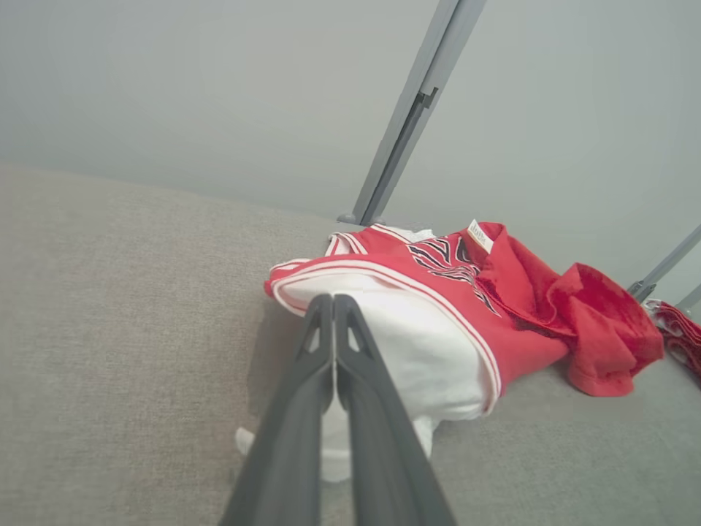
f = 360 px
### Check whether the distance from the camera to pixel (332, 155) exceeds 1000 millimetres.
No.

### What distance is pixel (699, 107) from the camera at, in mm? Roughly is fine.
778 millimetres.

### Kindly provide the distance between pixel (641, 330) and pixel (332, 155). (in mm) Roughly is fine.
506 millimetres.

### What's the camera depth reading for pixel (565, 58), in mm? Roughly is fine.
647 millimetres.

